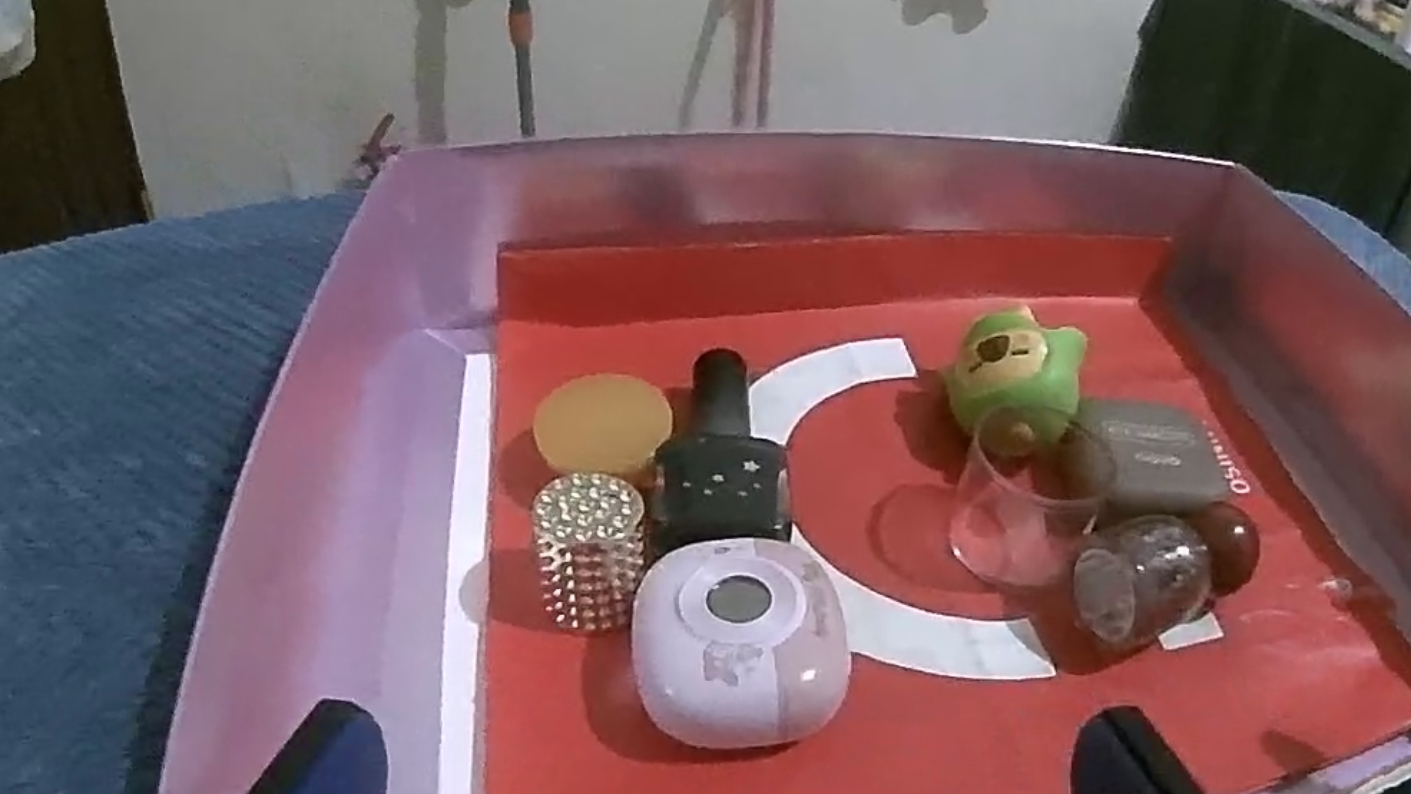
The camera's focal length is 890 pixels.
[request] Suppose the grey compact was accidentally set down in the round amber lid's spot. To return it, should it go left or right in this view? Return JSON.
[reply] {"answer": "right"}
[request] If the black nail polish bottle at pixel [725, 470] were pushed sideways until it fit snugly against the green toy, which way would it travel in the photo, left or right? Return JSON.
[reply] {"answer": "right"}
[request] Suppose the grey compact moved straight down the image without any sideways drift. Would it end up in the left half of the frame? Return JSON.
[reply] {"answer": "no"}
[request] Swinging the camera left or right: which one points it more away from the green toy? Return JSON.
[reply] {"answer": "left"}
